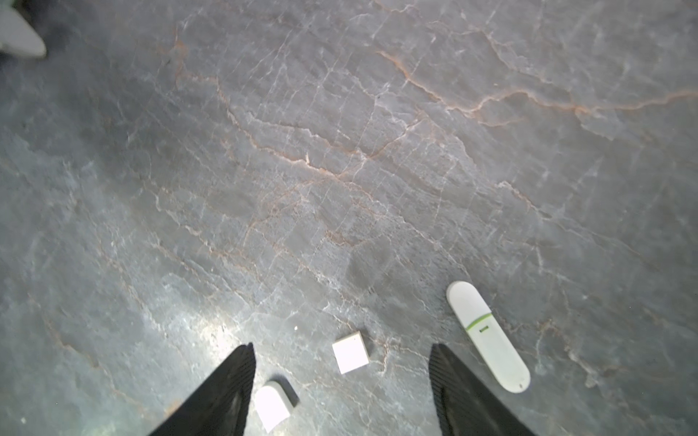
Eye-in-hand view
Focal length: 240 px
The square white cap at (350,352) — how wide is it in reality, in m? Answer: Approximately 0.019 m.
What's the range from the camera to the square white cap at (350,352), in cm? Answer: Around 14.4 cm.
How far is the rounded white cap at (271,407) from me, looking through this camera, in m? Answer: The camera is 0.145 m from the rounded white cap at (271,407).
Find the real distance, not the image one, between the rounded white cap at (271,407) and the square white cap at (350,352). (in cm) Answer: Close to 5.6 cm.
